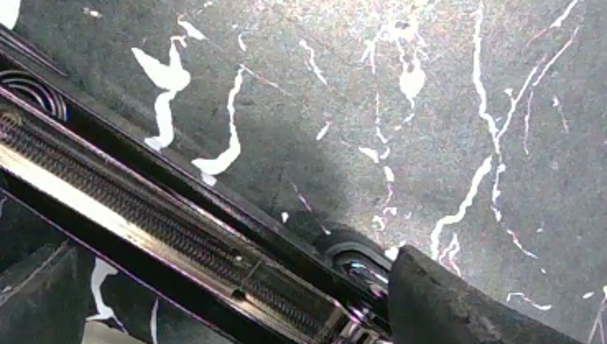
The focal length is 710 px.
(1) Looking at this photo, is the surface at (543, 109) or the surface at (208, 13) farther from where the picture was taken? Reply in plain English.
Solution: I think the surface at (543, 109).
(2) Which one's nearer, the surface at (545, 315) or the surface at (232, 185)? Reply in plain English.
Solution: The surface at (232, 185) is nearer.
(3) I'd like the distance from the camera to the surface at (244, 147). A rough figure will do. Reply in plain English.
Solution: It's 16 centimeters away.
